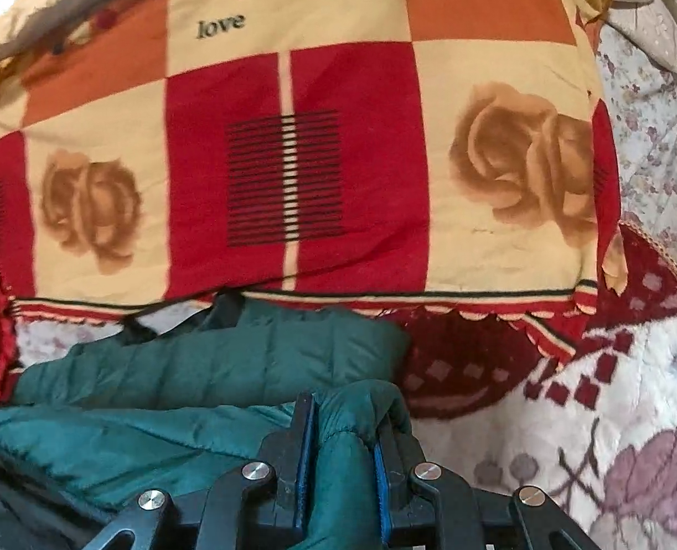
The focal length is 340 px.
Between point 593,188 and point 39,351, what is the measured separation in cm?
81.5

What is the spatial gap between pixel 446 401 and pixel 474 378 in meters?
0.039

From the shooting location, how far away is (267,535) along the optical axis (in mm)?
58

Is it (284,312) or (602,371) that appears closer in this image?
(602,371)

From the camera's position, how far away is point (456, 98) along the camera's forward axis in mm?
297

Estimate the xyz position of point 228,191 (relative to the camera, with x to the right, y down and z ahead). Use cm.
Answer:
(-11.3, -8.9, 33.7)

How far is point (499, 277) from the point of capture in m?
0.307

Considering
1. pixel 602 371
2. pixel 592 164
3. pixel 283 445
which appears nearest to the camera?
pixel 283 445

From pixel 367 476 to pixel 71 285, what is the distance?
0.475 metres

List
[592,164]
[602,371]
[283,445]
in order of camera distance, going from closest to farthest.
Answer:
[283,445], [602,371], [592,164]

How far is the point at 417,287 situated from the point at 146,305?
0.983 feet

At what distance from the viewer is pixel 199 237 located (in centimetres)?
34.3

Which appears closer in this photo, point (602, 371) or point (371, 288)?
point (602, 371)

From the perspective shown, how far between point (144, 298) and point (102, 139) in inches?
8.24

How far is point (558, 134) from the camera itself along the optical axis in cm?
27.6

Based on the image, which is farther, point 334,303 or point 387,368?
point 334,303

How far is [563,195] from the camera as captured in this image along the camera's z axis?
0.290 meters

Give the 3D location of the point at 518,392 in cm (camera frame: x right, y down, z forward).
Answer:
(16.5, 10.2, 26.6)

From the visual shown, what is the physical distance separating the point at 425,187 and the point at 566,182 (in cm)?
15.2

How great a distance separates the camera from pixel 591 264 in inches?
10.24

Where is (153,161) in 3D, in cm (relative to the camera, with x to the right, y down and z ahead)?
(-20.6, -13.5, 33.2)

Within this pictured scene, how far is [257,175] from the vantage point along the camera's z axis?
1.099ft

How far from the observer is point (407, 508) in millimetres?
64
